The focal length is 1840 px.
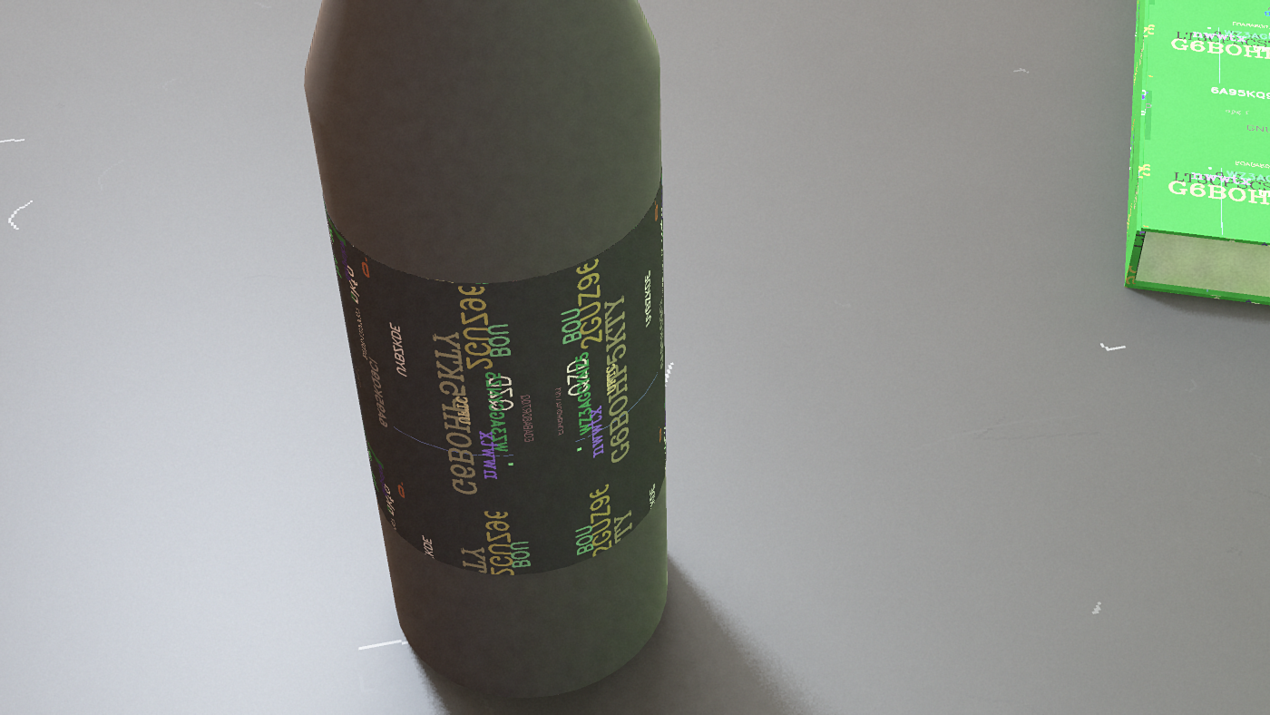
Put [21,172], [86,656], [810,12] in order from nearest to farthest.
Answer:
1. [86,656]
2. [21,172]
3. [810,12]

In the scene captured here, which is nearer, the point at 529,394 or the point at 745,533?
the point at 529,394

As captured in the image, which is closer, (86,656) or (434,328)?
(434,328)

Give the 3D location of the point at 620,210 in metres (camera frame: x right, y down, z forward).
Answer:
(-0.002, -0.025, 0.308)

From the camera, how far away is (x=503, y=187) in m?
0.292

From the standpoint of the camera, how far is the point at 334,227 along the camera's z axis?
0.318 metres

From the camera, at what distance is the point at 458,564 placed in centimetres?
35.8

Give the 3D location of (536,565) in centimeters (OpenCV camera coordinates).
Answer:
(-1.9, 4.0, 35.6)

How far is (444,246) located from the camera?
300mm

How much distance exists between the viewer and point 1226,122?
491 mm

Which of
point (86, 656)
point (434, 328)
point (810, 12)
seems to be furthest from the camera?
point (810, 12)

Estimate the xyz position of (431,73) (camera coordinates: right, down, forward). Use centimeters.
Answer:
(-3.1, -4.4, 28.4)

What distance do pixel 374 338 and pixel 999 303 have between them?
20.1 cm

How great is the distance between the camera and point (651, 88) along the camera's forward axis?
304mm

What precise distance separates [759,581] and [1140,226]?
14.0 cm

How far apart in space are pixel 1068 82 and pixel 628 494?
0.813ft

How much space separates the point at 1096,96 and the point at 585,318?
0.268m

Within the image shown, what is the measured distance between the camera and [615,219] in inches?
12.14

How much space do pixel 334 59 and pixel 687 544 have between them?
16.1 centimetres

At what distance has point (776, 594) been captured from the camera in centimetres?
40.3

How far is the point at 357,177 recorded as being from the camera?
0.299 metres

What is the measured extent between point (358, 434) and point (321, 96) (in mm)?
156
